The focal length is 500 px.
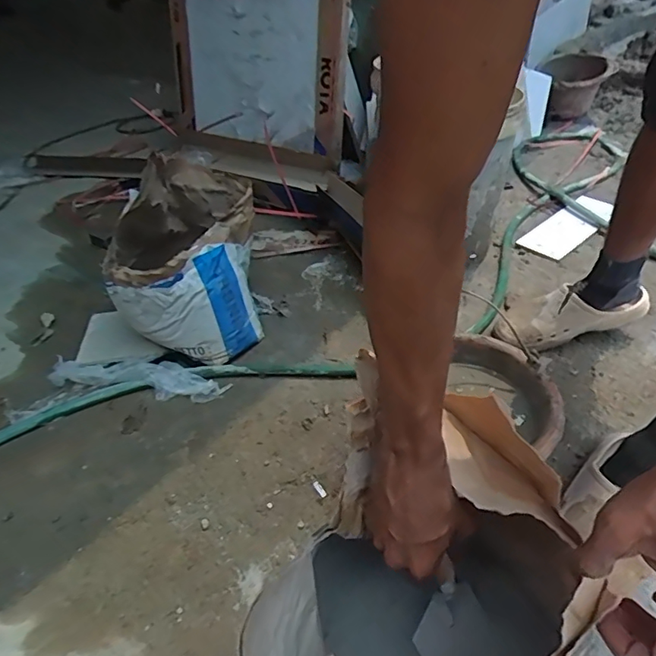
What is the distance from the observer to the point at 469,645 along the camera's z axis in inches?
20.28

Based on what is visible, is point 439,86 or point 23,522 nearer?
point 439,86

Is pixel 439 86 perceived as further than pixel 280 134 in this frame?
No

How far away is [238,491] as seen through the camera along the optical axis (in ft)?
2.522

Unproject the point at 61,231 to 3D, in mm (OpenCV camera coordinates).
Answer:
(-759, -274, 1429)

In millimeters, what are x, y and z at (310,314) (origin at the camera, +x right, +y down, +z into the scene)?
(-39, -29, 1090)

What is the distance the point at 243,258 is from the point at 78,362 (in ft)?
1.221

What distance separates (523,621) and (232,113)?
54.48 inches

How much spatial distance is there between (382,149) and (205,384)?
26.91 inches

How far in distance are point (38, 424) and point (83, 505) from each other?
0.660ft

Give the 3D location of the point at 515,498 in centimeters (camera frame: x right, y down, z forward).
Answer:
(15.8, 14.4, 42.2)

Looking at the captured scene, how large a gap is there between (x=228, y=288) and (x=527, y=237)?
0.764m

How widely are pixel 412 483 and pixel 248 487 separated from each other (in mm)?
404

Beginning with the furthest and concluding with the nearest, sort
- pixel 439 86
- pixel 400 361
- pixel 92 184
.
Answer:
pixel 92 184, pixel 400 361, pixel 439 86

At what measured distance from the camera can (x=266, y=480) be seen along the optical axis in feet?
2.569

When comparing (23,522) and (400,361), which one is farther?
(23,522)

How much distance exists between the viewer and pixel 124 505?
75.5 cm

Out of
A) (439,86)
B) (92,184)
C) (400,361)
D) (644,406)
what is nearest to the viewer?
(439,86)

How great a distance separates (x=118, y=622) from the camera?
0.622 meters

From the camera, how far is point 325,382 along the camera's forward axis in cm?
92.4

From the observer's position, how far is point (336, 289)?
1.147 meters

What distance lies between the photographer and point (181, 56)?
4.662 feet

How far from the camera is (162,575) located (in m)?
0.670
